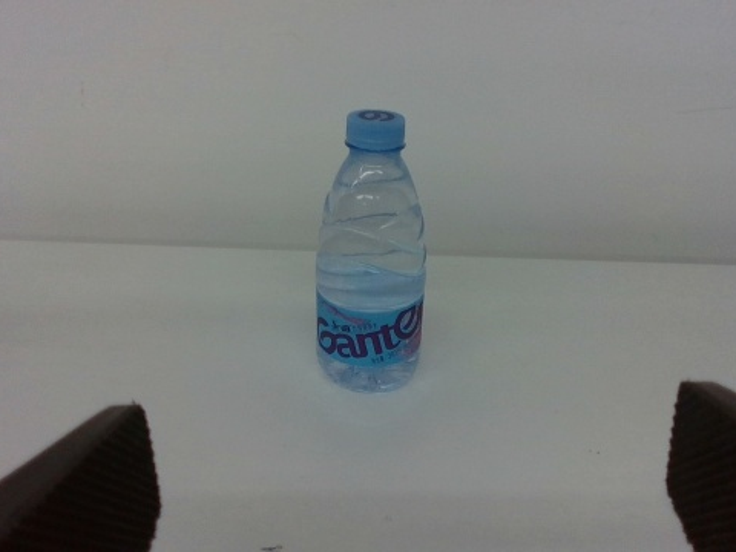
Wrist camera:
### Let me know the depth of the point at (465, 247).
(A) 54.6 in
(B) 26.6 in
(B)

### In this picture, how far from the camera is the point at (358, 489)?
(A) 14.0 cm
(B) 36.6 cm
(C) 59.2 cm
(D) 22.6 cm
(B)

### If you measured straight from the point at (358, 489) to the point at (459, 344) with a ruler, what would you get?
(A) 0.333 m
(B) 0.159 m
(B)

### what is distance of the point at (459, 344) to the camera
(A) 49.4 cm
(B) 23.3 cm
(A)

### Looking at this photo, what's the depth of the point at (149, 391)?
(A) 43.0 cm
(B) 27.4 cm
(A)

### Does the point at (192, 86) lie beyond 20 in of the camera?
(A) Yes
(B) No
(A)

